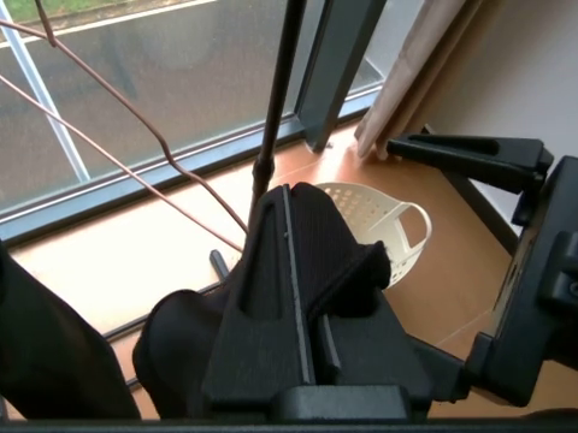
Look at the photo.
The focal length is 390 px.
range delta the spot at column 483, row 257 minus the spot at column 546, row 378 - 0.3 m
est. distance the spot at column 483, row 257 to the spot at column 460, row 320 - 0.3 m
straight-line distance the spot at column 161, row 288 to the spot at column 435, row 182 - 1.3 m
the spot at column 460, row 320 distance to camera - 1.6 m
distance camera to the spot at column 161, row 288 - 1.4 m
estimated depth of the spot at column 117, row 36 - 1.0 m
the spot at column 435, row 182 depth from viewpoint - 1.9 m
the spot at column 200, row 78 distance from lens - 1.3 m
